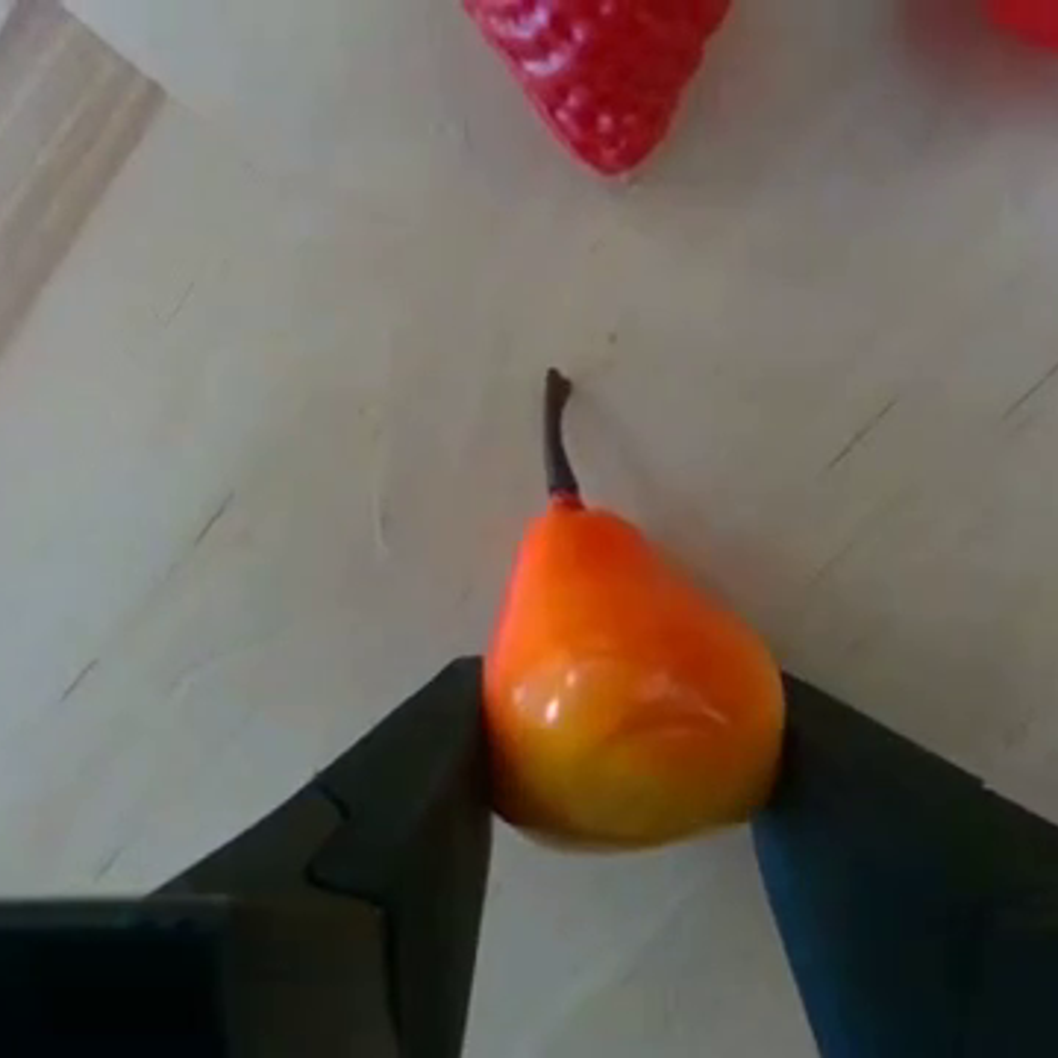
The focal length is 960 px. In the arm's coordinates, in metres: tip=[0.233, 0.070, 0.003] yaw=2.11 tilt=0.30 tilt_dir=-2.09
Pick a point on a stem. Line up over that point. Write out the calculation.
Stem: pixel (553, 439)
Where the gripper would land: (619, 703)
Error right in the picture ≈ -0.008 m
Error up in the picture ≈ 0.030 m
Picture right, in the arm's axes = (cos(yaw), sin(yaw)) = (cos(2.11), sin(2.11)) = (-0.513, 0.858)
Picture up, in the arm's axes = (-sin(yaw), cos(yaw)) = (-0.858, -0.513)
Move = error right × picture right + error up × picture up = -0.008 × (-0.513, 0.858) + 0.030 × (-0.858, -0.513) = (-0.022, -0.022) m
Goal = tip + move = (0.233, 0.070) + (-0.022, -0.022) = (0.211, 0.048) m
Length of the move = √((-0.022)² + (-0.022)²) = 0.031 m
Lined up to begin with (within 0.02 m)? 0.031 ≥ 0.02, so no
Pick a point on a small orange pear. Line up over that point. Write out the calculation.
Small orange pear: pixel (618, 662)
Where the gripper would land: (619, 703)
Error right in the picture ≈ 0.001 m
Error up in the picture ≈ 0.010 m
Picture right, in the arm's axes = (cos(yaw), sin(yaw)) = (cos(2.11), sin(2.11)) = (-0.513, 0.858)
Picture up, in the arm's axes = (-sin(yaw), cos(yaw)) = (-0.858, -0.513)
Move = error right × picture right + error up × picture up = 0.001 × (-0.513, 0.858) + 0.010 × (-0.858, -0.513) = (-0.009, -0.004) m
Goal = tip + move = (0.233, 0.070) + (-0.009, -0.004) = (0.224, 0.066) m
Length of the move = √((-0.009)² + (-0.004)²) = 0.010 m
Lined up to begin with (within 0.02 m)? 0.010 < 0.02, so yes
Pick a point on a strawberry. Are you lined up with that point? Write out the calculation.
Strawberry: pixel (598, 69)
Where the gripper would land: (619, 703)
Error right in the picture ≈ -0.001 m
Error up in the picture ≈ 0.063 m
Picture right, in the arm's axes = (cos(yaw), sin(yaw)) = (cos(2.11), sin(2.11)) = (-0.513, 0.858)
Picture up, in the arm's axes = (-sin(yaw), cos(yaw)) = (-0.858, -0.513)
Move = error right × picture right + error up × picture up = -0.001 × (-0.513, 0.858) + 0.063 × (-0.858, -0.513) = (-0.054, -0.033) m
Goal = tip + move = (0.233, 0.070) + (-0.054, -0.033) = (0.179, 0.037) m
Length of the move = √((-0.054)² + (-0.033)²) = 0.063 m
Lined up (within 0.02 m)? 0.063 ≥ 0.02, so no
